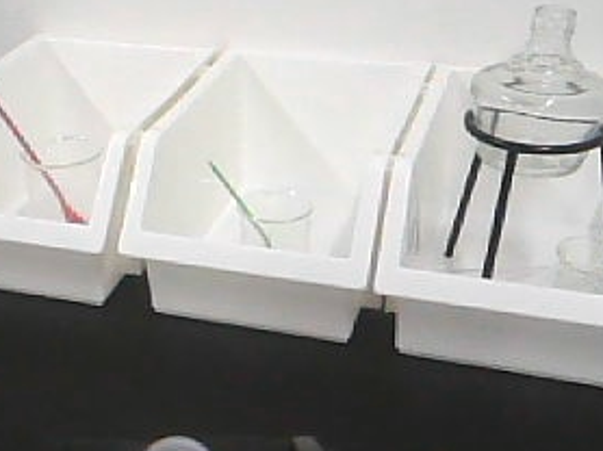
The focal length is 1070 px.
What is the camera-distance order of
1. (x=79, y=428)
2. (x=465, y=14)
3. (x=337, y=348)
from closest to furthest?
(x=79, y=428) → (x=337, y=348) → (x=465, y=14)

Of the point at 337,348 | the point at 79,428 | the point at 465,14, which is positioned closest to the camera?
the point at 79,428

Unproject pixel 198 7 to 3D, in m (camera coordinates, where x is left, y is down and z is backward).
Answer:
(0.076, -0.162, -0.792)

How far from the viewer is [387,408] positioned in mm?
587

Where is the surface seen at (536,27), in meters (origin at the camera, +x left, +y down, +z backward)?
(-0.129, -0.110, -0.615)

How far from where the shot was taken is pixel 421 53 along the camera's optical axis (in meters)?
0.769

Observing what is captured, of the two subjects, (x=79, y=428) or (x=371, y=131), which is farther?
(x=371, y=131)

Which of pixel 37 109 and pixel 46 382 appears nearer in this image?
pixel 46 382

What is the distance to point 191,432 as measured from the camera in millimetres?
567

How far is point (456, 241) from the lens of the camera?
71.4 cm

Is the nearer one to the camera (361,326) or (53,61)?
(361,326)

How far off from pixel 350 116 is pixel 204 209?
0.457ft

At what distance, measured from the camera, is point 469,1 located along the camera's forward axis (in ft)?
2.444

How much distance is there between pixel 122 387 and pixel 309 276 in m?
0.123

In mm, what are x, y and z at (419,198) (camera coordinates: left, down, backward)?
(-71, -16, -659)

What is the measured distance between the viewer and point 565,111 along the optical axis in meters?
0.601

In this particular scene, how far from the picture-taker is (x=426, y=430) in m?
0.573

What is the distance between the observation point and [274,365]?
62.1 cm

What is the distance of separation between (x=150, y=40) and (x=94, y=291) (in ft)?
0.769

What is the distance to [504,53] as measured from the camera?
758 millimetres

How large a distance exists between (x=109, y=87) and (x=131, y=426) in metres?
0.339

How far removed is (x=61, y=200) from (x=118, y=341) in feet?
0.455

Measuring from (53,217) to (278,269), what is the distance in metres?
0.214
